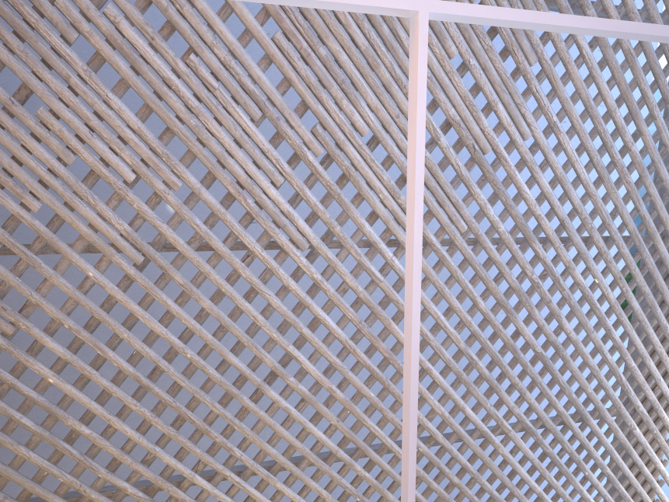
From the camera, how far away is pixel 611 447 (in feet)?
9.45

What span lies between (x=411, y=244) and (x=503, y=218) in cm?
215

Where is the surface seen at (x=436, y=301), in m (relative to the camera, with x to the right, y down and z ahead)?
(0.39, 0.18, 2.54)

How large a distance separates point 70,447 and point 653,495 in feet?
9.33

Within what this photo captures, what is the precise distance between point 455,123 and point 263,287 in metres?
0.87

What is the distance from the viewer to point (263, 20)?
2270 millimetres

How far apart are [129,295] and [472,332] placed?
170 centimetres

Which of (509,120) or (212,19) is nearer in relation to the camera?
(212,19)

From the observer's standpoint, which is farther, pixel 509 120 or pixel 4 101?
pixel 509 120

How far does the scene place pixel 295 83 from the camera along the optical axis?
225 centimetres

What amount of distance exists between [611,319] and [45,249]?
335 cm

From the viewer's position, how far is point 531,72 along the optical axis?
8.50 feet

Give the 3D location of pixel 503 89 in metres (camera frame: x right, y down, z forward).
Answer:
(0.58, -0.51, 2.55)

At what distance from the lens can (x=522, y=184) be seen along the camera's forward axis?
8.52 ft

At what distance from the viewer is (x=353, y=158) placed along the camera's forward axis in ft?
7.64

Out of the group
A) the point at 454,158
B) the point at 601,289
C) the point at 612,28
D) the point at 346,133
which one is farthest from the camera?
the point at 601,289

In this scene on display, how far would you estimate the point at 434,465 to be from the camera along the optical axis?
2497mm

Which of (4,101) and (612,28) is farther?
(4,101)

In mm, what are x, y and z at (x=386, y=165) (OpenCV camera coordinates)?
(179, -262, 2438)

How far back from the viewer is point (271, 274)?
228 centimetres

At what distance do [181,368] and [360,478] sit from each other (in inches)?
51.7

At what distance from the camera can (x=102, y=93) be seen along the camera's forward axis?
6.65 ft

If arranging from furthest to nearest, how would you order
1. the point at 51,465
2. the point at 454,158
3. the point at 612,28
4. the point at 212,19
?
1. the point at 454,158
2. the point at 212,19
3. the point at 51,465
4. the point at 612,28
